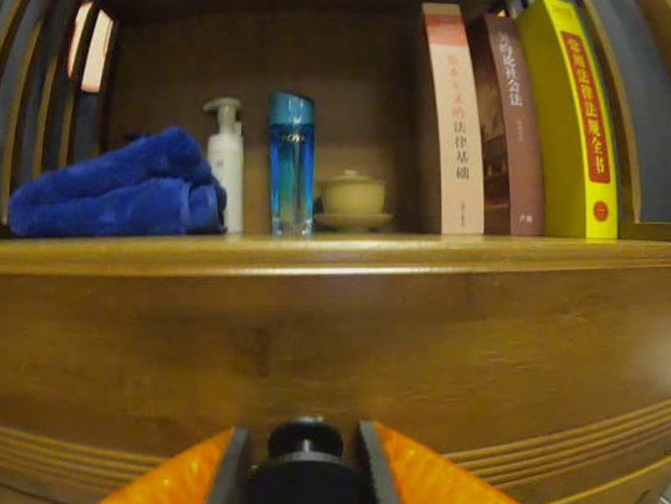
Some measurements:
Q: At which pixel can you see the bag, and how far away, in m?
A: I can't spot any bag.
